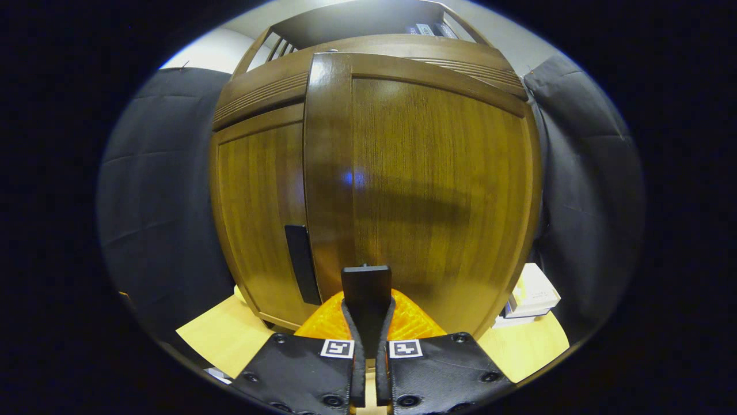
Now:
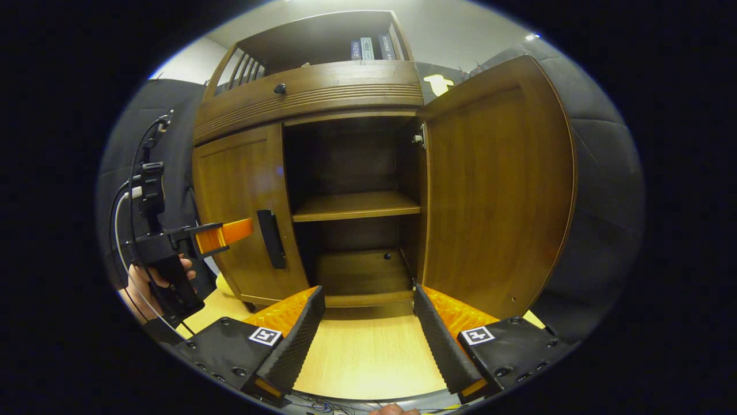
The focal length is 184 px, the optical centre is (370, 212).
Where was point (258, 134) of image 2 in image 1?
[294, 113]
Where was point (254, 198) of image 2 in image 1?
[282, 201]
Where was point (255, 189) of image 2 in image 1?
[285, 189]
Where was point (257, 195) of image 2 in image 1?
[287, 198]
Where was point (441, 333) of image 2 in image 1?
on the gripper
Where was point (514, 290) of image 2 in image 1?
moved
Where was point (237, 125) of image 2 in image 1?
[267, 102]
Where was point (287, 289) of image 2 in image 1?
hidden
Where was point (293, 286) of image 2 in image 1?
hidden
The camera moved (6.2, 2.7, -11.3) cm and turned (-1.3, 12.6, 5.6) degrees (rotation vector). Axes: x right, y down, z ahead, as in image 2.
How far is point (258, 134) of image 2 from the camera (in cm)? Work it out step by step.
Match in image 1: (294, 113)
Lens distortion: too large to triangulate
Depth by eye ≈ 28.8 cm
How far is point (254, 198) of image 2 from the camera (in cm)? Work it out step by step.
Match in image 1: (282, 201)
Lens distortion: too large to triangulate
Depth by eye ≈ 32.6 cm
